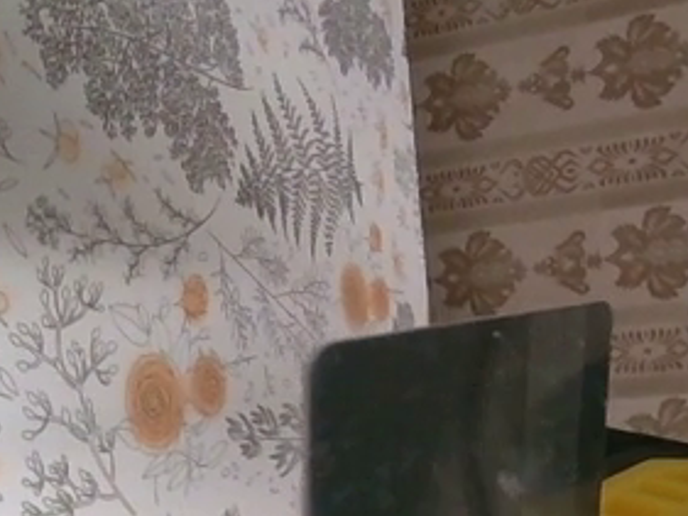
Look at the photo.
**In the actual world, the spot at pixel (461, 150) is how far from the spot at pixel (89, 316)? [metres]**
0.474 metres.

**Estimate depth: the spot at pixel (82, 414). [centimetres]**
33.9 centimetres.

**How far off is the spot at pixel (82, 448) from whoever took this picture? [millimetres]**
336 millimetres.

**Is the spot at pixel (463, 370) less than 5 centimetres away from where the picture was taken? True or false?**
False.

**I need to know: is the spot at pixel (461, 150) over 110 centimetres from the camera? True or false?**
False.

